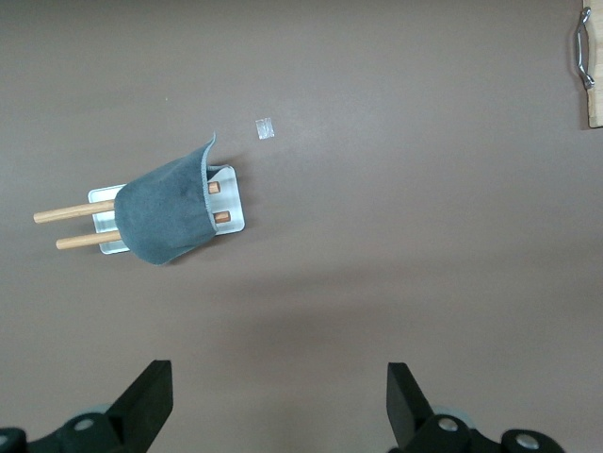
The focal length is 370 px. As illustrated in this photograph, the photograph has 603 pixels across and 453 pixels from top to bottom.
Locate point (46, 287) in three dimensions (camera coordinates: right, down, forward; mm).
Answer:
(-433, 95, 608)

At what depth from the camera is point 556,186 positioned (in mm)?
584

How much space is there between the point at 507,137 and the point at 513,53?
0.128 meters

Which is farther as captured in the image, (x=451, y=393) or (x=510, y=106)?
(x=451, y=393)

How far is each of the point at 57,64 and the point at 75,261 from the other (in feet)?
1.035

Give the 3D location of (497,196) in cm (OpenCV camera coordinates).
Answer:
(31.1, -5.5, 58.7)

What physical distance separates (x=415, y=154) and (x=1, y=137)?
0.665 m

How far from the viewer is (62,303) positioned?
0.610 metres

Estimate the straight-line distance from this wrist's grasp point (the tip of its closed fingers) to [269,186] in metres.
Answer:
0.446

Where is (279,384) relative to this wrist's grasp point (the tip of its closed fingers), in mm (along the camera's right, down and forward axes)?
(-33, 200, 457)

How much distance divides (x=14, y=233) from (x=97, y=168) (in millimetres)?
180

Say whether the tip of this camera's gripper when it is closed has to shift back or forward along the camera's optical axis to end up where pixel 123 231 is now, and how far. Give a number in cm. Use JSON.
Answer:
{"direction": "forward", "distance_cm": 28.8}

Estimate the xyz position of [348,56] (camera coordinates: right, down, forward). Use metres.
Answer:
(0.068, -0.272, 0.567)

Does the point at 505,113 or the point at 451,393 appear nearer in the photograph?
the point at 505,113

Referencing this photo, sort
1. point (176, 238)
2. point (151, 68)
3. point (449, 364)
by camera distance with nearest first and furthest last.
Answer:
1. point (176, 238)
2. point (151, 68)
3. point (449, 364)

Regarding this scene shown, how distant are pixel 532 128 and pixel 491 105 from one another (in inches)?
3.03

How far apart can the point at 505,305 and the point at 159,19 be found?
722mm

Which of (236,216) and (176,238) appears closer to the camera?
(176,238)

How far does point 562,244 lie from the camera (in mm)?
593

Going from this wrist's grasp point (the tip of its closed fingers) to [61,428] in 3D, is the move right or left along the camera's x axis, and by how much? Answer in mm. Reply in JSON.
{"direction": "left", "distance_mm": 57}

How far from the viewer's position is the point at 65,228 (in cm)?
59.8

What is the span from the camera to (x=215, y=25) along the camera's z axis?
0.564 metres

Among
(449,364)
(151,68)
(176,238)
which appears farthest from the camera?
(449,364)

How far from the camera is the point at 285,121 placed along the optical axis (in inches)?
22.73

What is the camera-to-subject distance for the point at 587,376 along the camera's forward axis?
0.615 m

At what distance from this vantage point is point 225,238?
1.958 ft

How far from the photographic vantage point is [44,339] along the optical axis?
2.025 ft
